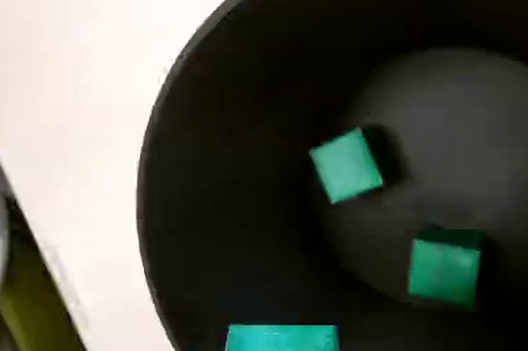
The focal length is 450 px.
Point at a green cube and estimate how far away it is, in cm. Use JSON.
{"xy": [444, 253], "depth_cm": 17.4}
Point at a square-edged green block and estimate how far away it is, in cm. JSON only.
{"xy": [345, 165], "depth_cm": 18.5}
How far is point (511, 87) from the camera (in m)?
0.169
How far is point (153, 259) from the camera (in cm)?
15.8
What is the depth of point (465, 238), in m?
0.178
